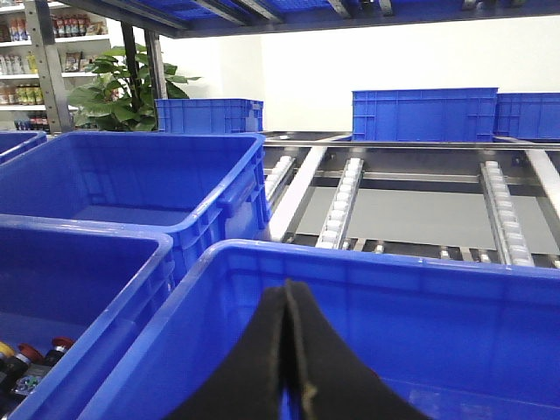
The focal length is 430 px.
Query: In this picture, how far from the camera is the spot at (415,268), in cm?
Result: 39.9 cm, roughly.
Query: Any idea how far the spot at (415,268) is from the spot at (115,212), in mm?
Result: Roughly 663 mm.
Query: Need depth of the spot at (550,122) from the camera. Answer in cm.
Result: Approximately 156.3 cm.
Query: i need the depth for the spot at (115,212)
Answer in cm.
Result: Approximately 87.8 cm.
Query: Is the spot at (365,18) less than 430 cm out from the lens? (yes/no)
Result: yes
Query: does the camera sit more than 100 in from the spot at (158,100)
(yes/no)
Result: no
